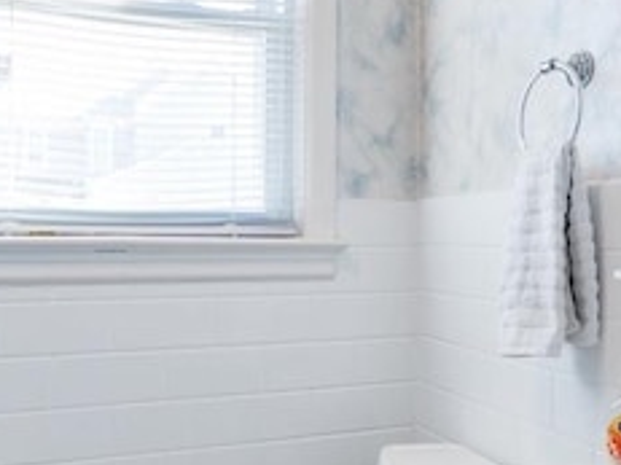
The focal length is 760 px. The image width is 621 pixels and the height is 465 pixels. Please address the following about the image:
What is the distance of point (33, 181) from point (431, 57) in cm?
89

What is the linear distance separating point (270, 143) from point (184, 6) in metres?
0.34

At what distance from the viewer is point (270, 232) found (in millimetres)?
1676

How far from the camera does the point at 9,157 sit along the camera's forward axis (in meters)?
1.52

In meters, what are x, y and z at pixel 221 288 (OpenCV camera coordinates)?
(-0.18, 0.12, 1.62)

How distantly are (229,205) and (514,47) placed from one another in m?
0.68

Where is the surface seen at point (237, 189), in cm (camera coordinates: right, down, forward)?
(-15, -9, 167)

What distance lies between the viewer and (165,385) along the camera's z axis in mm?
1581

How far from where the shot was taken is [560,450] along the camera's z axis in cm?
127

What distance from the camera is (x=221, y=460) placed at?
1.62m

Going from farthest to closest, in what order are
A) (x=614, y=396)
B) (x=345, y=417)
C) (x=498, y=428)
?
(x=345, y=417) → (x=498, y=428) → (x=614, y=396)

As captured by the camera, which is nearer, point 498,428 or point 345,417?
point 498,428

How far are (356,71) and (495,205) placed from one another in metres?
0.48

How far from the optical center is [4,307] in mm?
1486

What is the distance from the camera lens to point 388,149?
68.6 inches

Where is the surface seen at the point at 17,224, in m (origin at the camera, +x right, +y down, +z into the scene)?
(-0.56, -0.02, 1.52)

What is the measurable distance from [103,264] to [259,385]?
41 cm

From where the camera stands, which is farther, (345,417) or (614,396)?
(345,417)

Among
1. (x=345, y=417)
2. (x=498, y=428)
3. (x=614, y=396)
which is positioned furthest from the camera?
(x=345, y=417)

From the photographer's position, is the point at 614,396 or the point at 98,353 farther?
the point at 98,353

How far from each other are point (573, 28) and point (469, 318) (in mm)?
615

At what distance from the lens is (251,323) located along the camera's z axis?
5.37 ft

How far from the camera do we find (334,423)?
170cm
